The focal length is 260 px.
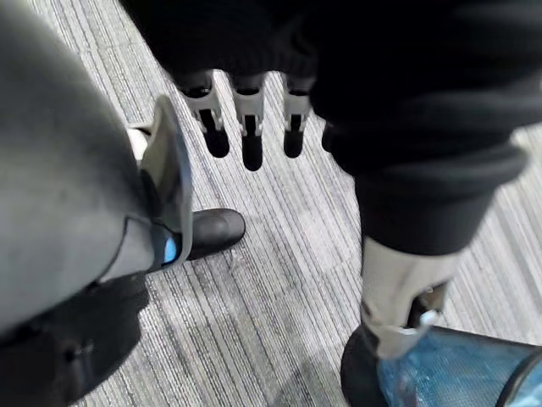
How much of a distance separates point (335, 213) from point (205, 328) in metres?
0.285

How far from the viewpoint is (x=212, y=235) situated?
0.354 m

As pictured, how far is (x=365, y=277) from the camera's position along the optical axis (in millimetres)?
61

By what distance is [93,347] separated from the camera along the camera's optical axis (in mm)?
65

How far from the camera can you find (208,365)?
364 mm

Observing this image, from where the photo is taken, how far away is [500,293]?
1.795ft

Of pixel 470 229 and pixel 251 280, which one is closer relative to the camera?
pixel 470 229

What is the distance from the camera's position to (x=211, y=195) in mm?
411

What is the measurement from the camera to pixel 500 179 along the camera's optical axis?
0.148 ft

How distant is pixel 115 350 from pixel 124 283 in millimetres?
18

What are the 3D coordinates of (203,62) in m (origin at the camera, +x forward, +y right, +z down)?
(0.068, -0.020, -0.039)

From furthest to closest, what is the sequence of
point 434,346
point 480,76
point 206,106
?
1. point 434,346
2. point 206,106
3. point 480,76

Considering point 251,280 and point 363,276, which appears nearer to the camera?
point 363,276

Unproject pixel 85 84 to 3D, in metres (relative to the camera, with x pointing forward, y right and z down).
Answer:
(0.069, -0.052, -0.034)

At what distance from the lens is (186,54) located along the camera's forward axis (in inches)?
2.55

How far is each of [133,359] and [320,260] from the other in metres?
0.305

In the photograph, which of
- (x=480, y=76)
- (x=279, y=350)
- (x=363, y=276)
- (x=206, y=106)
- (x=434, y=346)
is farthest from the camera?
(x=279, y=350)

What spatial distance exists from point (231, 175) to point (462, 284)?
0.504 metres

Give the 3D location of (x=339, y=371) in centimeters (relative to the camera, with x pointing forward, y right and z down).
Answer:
(41.7, 9.8, 26.1)

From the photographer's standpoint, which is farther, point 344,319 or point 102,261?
point 344,319

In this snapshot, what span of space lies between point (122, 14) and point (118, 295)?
21.17 inches

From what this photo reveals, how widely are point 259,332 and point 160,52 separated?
39.6cm

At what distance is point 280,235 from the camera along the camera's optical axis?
431mm
